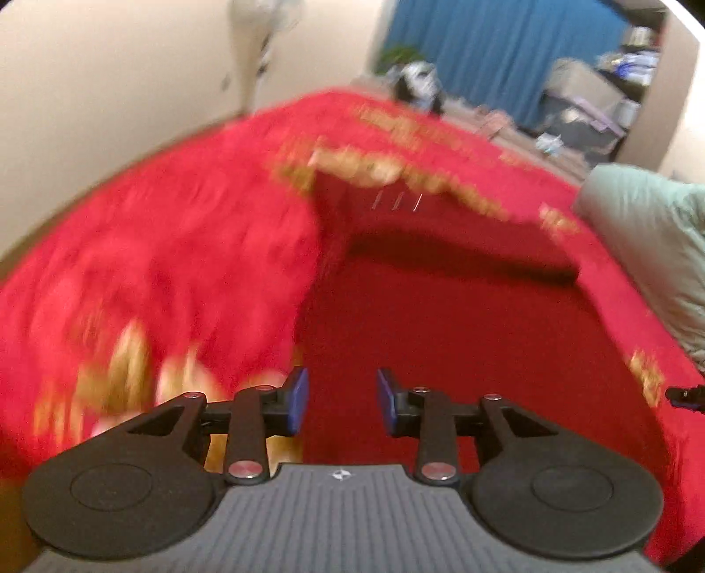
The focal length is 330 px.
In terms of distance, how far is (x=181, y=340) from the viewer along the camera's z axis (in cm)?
24.4

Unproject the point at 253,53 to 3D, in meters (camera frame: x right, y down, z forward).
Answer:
(-0.583, -1.563, 1.648)

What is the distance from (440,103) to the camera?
1.819 meters

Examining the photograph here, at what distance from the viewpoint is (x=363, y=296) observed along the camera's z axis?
0.322 metres

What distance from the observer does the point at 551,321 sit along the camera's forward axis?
37.4cm

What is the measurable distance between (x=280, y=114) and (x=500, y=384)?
2.785 ft

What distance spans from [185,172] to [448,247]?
1.317 feet

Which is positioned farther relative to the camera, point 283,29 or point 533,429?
point 283,29

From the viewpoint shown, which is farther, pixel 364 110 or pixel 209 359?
pixel 364 110

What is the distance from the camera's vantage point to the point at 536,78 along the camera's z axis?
6.287ft

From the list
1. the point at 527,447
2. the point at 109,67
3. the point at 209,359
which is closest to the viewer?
the point at 527,447

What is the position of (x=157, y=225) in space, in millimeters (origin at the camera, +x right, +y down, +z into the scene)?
(-216, -81, 334)

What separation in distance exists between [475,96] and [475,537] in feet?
9.633

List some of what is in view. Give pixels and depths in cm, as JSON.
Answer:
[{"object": "red floral bedspread", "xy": [154, 273], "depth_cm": 28.1}, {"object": "dark red knitted garment", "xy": [463, 318], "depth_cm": 33.4}]

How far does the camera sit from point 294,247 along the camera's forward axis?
37.1 centimetres

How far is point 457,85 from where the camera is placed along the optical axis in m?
2.200

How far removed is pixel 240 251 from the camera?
34.1 cm

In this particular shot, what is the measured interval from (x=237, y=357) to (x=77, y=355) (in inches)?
5.60
